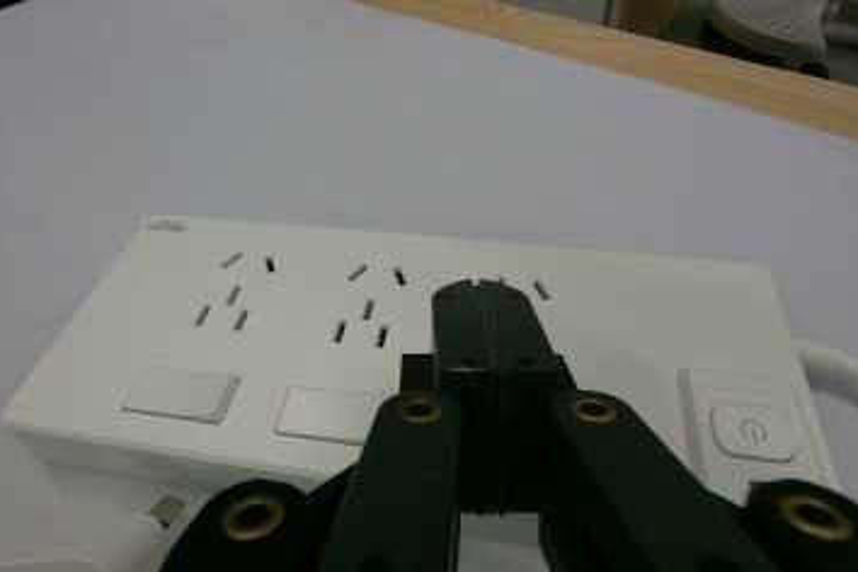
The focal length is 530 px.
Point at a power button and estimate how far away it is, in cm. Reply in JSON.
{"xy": [750, 427], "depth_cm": 12.6}
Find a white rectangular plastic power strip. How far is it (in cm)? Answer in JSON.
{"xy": [212, 381], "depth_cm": 14.3}
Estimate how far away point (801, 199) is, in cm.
21.5
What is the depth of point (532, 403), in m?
0.078
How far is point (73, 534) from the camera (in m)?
0.109
